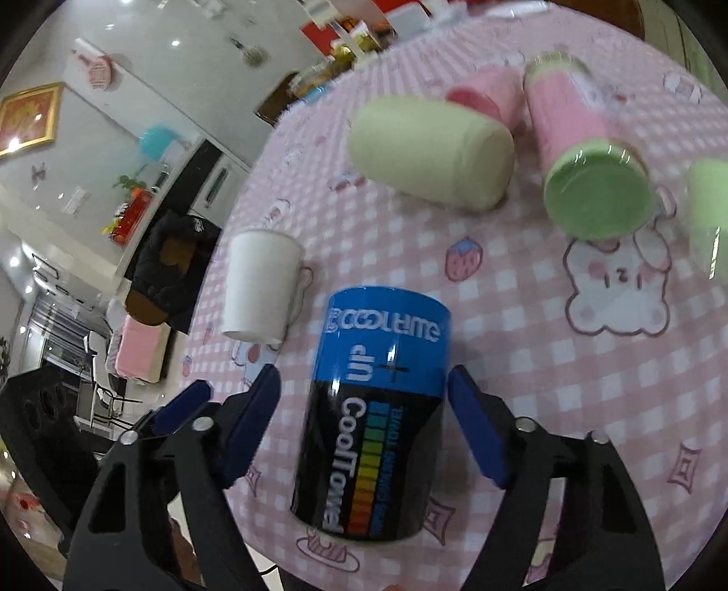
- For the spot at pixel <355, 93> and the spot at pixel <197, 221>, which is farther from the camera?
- The spot at pixel <197, 221>
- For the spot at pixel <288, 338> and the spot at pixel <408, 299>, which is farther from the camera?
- The spot at pixel <288, 338>
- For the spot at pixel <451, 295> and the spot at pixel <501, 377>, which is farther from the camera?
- The spot at pixel <451, 295>
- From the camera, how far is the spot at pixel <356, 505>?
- Approx. 0.082 m
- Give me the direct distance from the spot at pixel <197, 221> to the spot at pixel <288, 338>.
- Approx. 0.944 m
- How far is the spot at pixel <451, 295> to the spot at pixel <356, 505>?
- Approx. 0.126 m
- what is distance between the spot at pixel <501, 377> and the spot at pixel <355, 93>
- Approx. 0.528 m
